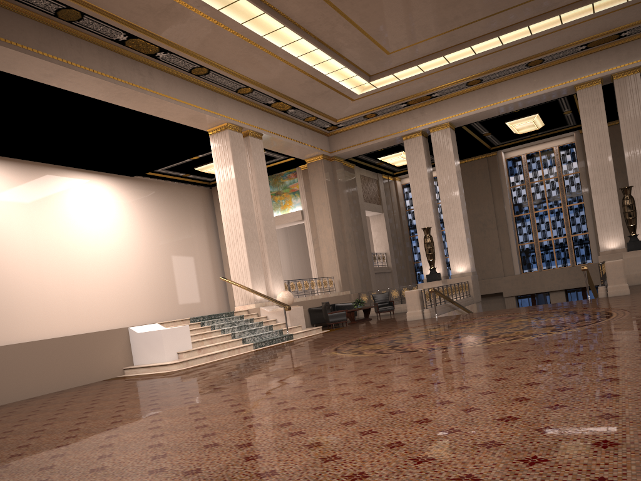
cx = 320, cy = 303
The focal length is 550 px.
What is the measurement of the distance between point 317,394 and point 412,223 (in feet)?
76.3

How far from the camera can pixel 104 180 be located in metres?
18.9

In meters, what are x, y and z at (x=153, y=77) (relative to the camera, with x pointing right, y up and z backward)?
(-4.04, 5.48, -13.34)

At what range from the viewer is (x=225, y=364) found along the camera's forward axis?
10.2 m

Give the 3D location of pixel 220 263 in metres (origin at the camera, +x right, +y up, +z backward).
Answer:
(-4.30, 1.74, -23.75)

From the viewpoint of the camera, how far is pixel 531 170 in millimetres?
24918

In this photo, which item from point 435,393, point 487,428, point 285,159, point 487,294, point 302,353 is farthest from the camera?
point 487,294

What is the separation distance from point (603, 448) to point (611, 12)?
15956 mm

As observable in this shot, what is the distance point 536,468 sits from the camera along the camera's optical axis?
2.59 metres

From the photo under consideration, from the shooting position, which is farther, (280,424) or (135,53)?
(135,53)

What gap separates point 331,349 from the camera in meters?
10.2

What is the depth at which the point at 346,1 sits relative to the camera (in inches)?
486

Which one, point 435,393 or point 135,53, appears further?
point 135,53

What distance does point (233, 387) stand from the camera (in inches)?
275

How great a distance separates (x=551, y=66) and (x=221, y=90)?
10.3 m

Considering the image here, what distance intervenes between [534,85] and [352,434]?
17346 millimetres

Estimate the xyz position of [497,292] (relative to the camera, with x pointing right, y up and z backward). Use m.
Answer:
(8.07, 0.53, -25.09)

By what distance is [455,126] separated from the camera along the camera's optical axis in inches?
779

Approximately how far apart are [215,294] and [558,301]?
14.9 metres

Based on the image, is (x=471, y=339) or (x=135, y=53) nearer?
(x=471, y=339)

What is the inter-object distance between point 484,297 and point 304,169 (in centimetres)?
1057

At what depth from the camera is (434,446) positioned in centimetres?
318

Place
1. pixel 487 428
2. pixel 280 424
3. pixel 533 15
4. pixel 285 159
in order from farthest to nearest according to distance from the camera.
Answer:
pixel 285 159 > pixel 533 15 > pixel 280 424 > pixel 487 428
